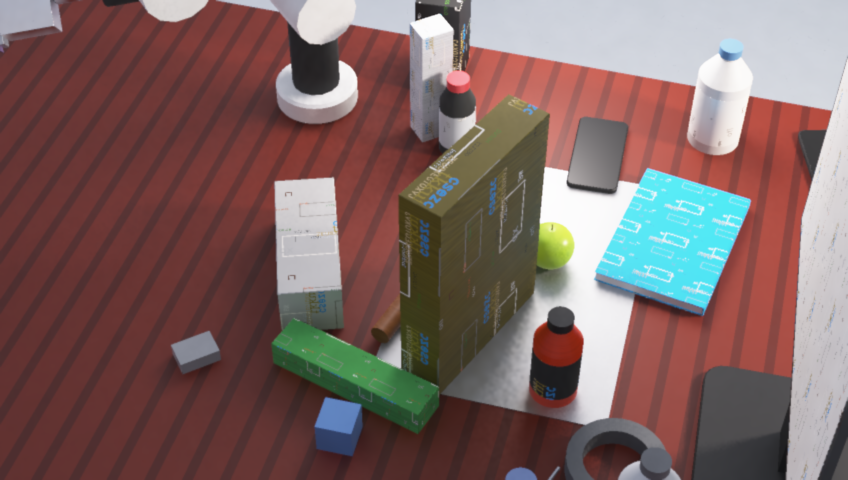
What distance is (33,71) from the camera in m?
1.98

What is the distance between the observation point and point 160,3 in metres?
1.50

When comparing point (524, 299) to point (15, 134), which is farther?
point (15, 134)

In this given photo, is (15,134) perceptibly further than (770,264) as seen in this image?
Yes

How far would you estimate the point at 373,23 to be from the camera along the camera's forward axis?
322.0 cm

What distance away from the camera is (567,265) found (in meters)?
1.72

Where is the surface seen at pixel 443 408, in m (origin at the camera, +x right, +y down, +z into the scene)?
(0.022, 0.193, 1.564)

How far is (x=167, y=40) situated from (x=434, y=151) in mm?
465

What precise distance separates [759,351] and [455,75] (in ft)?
1.72

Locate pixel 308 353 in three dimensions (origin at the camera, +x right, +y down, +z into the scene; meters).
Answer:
(-0.133, 0.131, 1.571)

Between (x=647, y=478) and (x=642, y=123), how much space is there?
704mm

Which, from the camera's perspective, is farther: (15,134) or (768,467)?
(15,134)

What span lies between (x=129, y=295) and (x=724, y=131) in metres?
0.81

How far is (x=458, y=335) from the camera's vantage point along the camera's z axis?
1.54m

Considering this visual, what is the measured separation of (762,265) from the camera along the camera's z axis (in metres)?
1.72

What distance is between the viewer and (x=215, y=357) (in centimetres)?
160.5

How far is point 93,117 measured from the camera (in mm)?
1913
